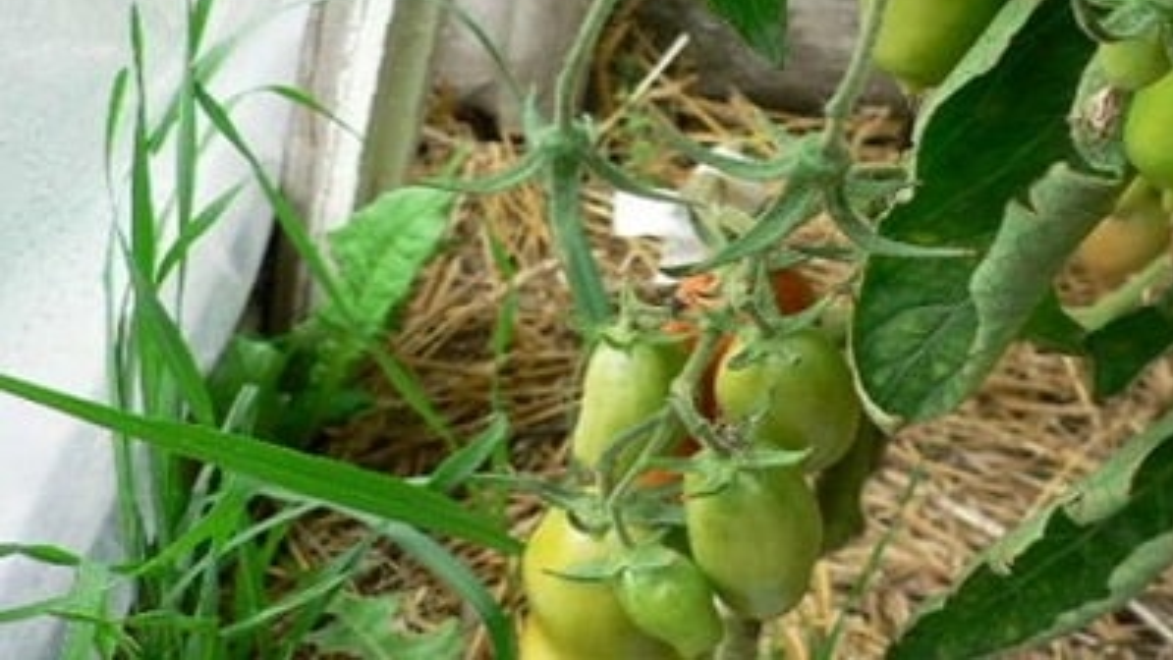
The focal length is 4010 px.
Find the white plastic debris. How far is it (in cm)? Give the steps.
Position in the image: (685, 213)
Edge pixels: (617, 237), (764, 187)
Apparent size = √((764 − 617)² + (237 − 187)²) = 155 px
Physical size ≈ 4.3 cm
Depth = focal length × physical size / apparent size = 4010 × 4.3 / 155 = 111.2 cm
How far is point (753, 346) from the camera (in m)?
0.760
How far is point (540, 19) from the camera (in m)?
1.422
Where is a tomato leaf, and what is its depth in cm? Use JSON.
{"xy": [985, 207], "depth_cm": 70.9}
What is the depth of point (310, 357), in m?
1.278
